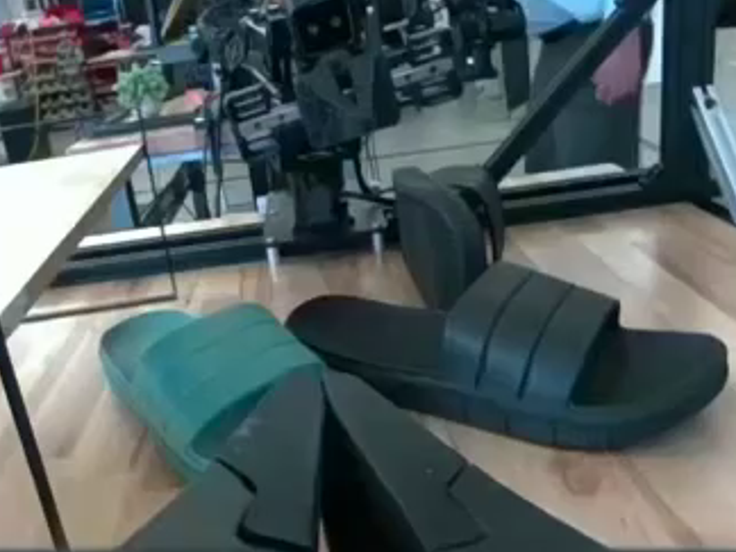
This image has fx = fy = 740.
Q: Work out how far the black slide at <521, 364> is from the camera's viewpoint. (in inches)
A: Depth: 15.9 inches.
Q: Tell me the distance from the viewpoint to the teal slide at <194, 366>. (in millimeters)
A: 423 millimeters, roughly.
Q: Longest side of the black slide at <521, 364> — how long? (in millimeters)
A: I make the black slide at <521, 364> about 268 millimeters.
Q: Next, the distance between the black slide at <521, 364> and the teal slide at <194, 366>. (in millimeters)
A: It's about 182 millimeters.
